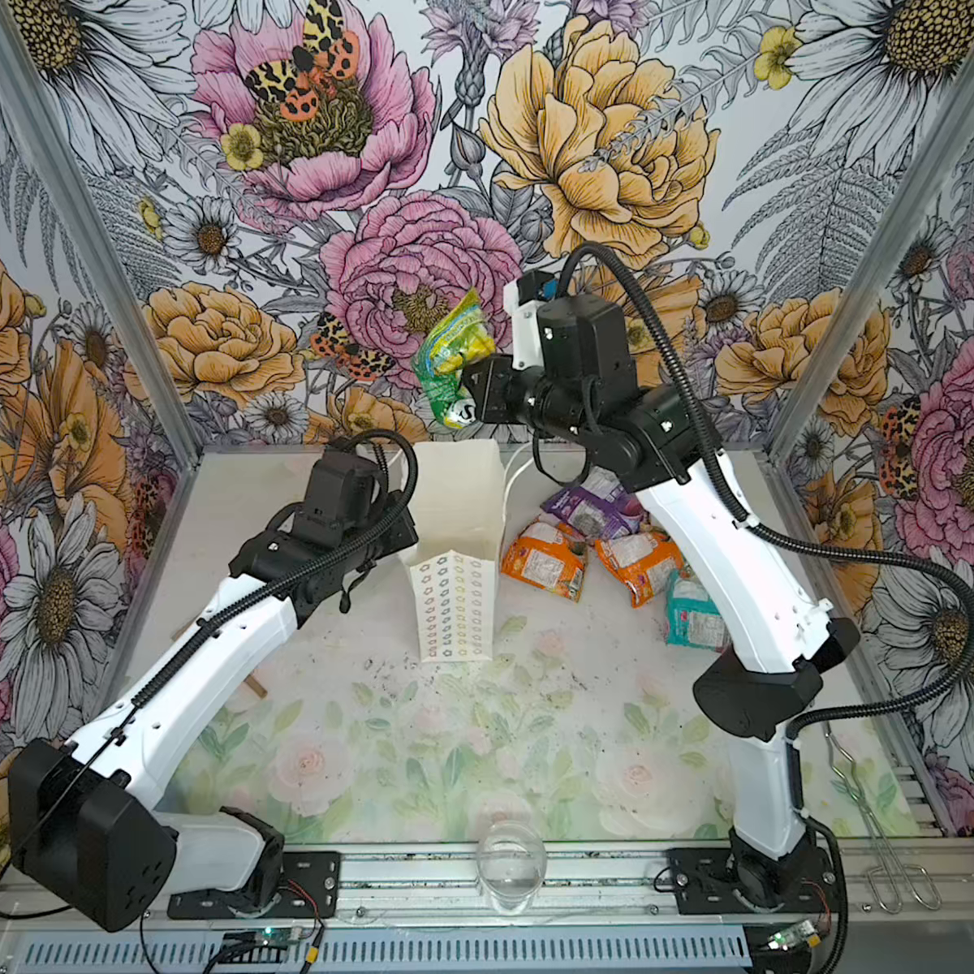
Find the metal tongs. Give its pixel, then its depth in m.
(883, 882), 0.764 m
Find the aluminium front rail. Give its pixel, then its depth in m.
(877, 878), 0.772 m
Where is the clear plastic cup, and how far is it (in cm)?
(512, 858), 78.6 cm
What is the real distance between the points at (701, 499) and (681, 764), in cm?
54.1
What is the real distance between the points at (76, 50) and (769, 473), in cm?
128.9
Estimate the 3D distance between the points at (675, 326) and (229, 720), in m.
0.95
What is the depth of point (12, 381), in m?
0.78
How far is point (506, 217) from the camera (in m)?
0.93
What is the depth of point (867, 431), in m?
1.02
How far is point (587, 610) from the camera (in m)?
1.01
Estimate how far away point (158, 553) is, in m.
1.14
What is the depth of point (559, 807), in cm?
81.6
